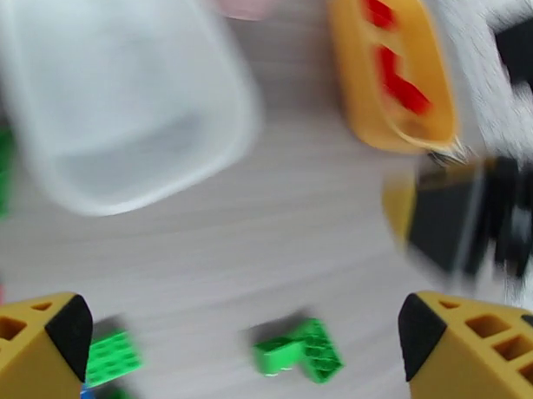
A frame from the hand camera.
Query: When the green brick at (x=115, y=358) is dragged toward the photo's centre, which side of it trails, left or right?
Result: Left.
Query: If you counted objects on each side of the photo's vertical midline, which side's count, right or left, would leave out the green brick at (x=115, y=358)?
Result: Right.
